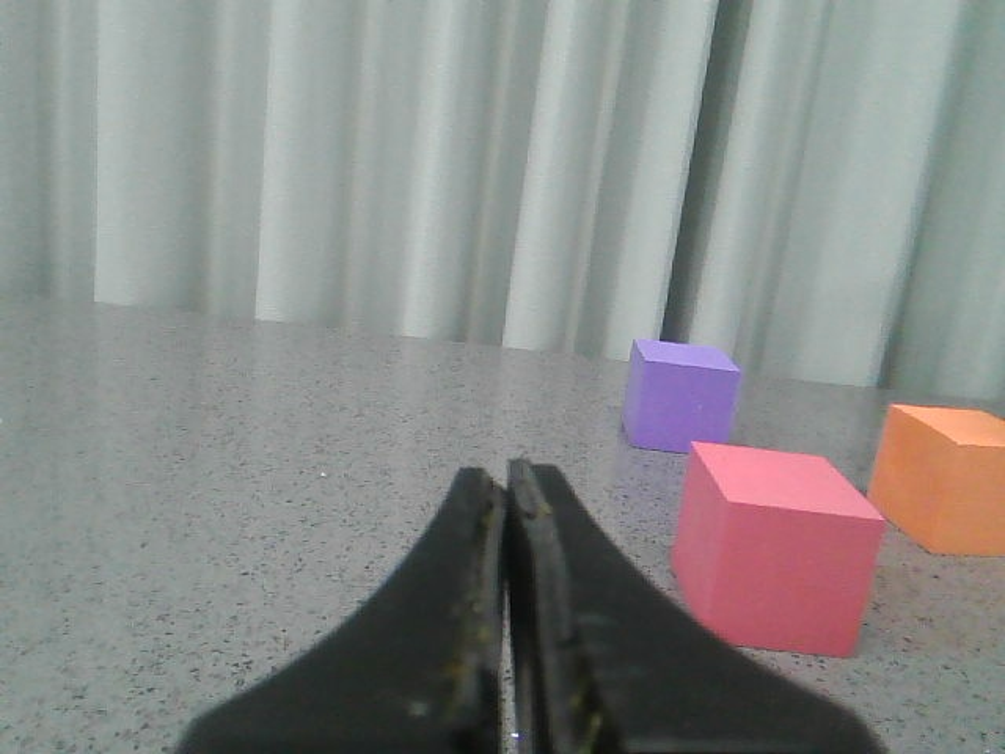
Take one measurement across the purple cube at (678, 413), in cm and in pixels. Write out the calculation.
Physical size ≈ 7.6 cm
Opposite edges: (674, 451), (688, 344)
Apparent size = √((688 - 674)² + (451 - 344)²) = 108 px
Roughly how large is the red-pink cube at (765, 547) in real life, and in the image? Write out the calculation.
Physical size ≈ 8.1 cm
Opposite edges: (676, 532), (873, 567)
Apparent size = √((873 - 676)² + (567 - 532)²) = 200 px
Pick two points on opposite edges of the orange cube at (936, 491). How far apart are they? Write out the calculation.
Physical size ≈ 8.4 cm
Opposite edges: (936, 407), (936, 552)
Apparent size = 552 - 407 = 145 px
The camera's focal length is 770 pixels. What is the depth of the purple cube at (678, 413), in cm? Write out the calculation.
Distance = focal length × physical size / apparent size = 770 × 7.6 / 108 = 54.2 cm
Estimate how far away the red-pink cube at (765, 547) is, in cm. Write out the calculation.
Distance = focal length × physical size / apparent size = 770 × 8.1 / 200 = 31.2 cm
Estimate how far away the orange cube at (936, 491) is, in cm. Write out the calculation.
Distance = focal length × physical size / apparent size = 770 × 8.4 / 145 = 44.6 cm
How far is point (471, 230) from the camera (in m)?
0.72
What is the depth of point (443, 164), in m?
0.68
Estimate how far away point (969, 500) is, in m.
0.40
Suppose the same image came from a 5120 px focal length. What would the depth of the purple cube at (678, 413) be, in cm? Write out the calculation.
Distance = focal length × physical size / apparent size = 5120 × 7.6 / 108 = 360.3 cm
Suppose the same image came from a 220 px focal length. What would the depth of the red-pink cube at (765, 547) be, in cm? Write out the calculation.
Distance = focal length × physical size / apparent size = 220 × 8.1 / 200 = 8.9 cm
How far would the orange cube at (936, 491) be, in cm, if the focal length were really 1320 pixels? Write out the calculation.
Distance = focal length × physical size / apparent size = 1320 × 8.4 / 145 = 76.5 cm
